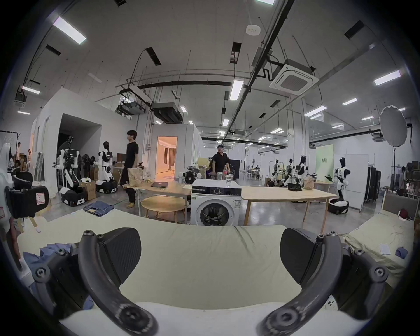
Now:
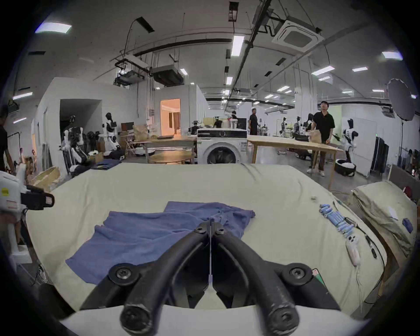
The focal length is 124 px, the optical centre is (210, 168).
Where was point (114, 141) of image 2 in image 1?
[108, 172]
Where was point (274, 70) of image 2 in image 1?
[269, 113]
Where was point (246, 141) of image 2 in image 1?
[240, 198]
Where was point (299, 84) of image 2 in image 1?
[292, 125]
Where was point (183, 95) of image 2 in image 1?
[180, 133]
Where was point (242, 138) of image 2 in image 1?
[236, 195]
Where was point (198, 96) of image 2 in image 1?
[195, 136]
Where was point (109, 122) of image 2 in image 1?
[105, 151]
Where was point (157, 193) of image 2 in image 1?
[153, 264]
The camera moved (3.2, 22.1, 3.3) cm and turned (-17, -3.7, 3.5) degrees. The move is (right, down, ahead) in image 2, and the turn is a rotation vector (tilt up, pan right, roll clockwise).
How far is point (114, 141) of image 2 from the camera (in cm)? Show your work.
In image 1: (108, 172)
Lens distortion: too large to triangulate
Depth ≈ 301.9 cm
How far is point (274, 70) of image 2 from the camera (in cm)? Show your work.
In image 1: (269, 113)
Lens distortion: too large to triangulate
Depth ≈ 602.6 cm
